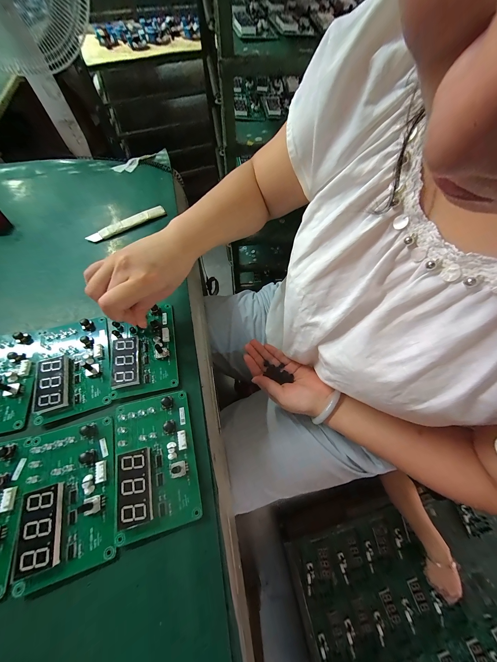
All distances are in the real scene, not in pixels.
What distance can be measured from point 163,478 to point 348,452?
11.17 inches

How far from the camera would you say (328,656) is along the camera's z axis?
0.55 m

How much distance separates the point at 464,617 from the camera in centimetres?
58.0

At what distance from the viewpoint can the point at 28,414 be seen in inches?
9.58

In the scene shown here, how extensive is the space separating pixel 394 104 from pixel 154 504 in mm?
398

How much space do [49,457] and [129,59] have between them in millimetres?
1623

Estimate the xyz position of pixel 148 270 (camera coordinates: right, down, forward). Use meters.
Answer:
(-0.100, -0.062, 0.225)

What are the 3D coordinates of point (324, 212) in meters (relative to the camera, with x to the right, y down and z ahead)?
(0.083, -0.130, 0.244)

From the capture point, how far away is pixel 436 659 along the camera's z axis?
0.55 metres

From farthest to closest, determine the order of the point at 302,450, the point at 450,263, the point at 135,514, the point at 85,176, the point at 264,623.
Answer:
the point at 264,623 > the point at 85,176 > the point at 302,450 > the point at 135,514 > the point at 450,263

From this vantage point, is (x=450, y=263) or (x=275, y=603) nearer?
(x=450, y=263)

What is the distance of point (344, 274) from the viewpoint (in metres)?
0.23

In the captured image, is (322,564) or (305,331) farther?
(322,564)

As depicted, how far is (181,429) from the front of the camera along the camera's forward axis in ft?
0.79

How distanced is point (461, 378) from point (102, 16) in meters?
1.65

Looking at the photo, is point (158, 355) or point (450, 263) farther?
point (158, 355)

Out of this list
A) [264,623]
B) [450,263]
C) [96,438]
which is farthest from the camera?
[264,623]

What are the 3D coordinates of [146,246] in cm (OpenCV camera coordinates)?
(-11.1, -9.3, 24.5)

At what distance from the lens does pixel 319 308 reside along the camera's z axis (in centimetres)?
26.0

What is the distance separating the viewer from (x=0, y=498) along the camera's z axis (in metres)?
0.21

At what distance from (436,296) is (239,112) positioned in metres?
0.61

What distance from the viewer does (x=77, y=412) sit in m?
0.24

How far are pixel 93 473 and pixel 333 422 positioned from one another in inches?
11.43
